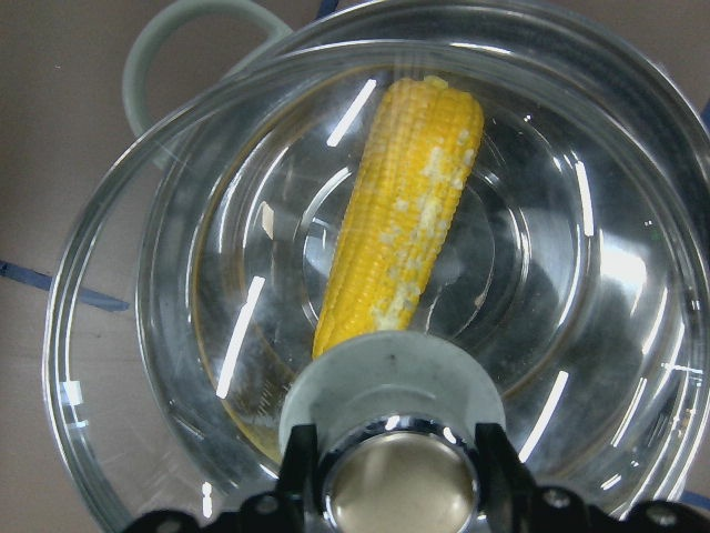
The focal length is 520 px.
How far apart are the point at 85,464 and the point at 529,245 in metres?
0.23

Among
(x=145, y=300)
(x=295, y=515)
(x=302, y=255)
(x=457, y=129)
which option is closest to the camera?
(x=295, y=515)

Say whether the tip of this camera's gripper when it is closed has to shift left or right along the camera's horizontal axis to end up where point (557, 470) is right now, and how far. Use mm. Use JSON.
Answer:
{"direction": "right", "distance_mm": 76}

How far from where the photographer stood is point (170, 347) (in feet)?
0.70

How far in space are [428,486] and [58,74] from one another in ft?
1.00

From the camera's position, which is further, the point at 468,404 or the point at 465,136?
the point at 465,136

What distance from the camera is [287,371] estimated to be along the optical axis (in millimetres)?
273

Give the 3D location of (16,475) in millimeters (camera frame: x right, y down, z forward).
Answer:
(-240, 147, 359)

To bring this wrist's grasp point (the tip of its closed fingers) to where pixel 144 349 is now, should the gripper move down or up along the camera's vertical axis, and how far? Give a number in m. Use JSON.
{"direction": "up", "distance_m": 0.025}

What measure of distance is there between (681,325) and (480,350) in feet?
0.40

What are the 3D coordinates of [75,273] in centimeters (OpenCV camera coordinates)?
(-9.5, 0.2, 17.3)

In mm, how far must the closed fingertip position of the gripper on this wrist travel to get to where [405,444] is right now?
32

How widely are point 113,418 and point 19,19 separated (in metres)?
0.25

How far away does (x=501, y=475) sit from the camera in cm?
12.6

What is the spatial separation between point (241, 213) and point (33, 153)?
0.17 m

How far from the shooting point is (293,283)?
0.894ft

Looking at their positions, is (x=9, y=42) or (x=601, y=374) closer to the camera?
(x=601, y=374)

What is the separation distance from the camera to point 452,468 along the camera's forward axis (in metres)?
0.13

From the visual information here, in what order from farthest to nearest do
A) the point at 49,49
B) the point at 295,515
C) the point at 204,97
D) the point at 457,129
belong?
the point at 49,49
the point at 457,129
the point at 204,97
the point at 295,515

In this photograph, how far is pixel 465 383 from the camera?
5.87 inches

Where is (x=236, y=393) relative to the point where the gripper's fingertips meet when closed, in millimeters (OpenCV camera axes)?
(-67, 1, 77)

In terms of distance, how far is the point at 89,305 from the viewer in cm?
33.3

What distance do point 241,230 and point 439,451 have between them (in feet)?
0.48

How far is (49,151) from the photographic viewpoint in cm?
30.9

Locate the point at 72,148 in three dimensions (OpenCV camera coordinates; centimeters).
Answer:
(-17.1, -7.1, 31.0)

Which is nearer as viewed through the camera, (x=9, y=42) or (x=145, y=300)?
(x=145, y=300)

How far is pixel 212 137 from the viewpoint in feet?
0.61
